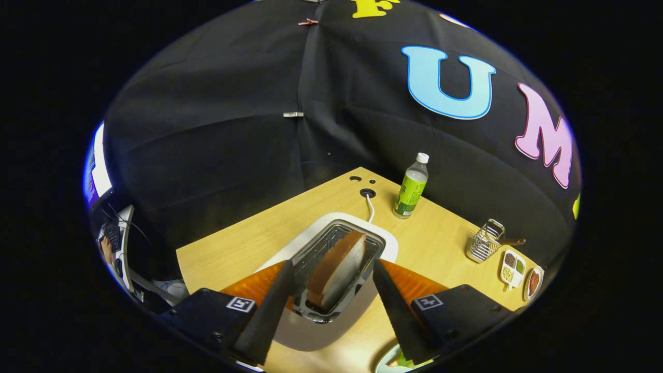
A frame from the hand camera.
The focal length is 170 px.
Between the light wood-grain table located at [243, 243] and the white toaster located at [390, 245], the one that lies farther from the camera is the light wood-grain table.
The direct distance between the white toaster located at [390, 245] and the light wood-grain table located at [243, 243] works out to 13.4 inches.
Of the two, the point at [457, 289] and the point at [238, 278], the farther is the point at [238, 278].
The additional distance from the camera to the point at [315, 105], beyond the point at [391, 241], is 20.6 inches.
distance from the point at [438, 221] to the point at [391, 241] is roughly 14.2 inches
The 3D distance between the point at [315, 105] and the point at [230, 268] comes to 32.1 inches.
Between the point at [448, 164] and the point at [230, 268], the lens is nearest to the point at [230, 268].
